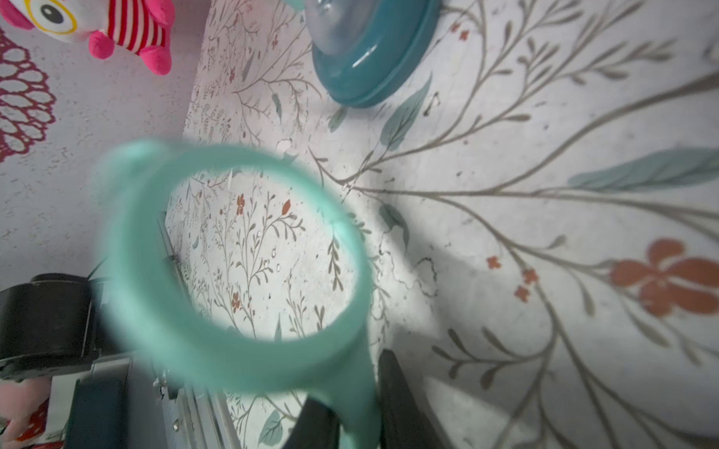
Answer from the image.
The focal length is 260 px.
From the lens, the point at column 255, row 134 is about 22.5cm away.
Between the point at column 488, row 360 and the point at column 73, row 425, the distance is 73.5cm.
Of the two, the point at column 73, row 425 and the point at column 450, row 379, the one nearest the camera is the point at column 450, row 379.
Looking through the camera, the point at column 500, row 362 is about 7.5cm away.
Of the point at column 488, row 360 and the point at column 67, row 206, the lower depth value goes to the point at column 488, row 360.
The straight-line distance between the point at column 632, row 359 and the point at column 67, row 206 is 73.3cm.
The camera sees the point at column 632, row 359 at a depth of 5.7cm.
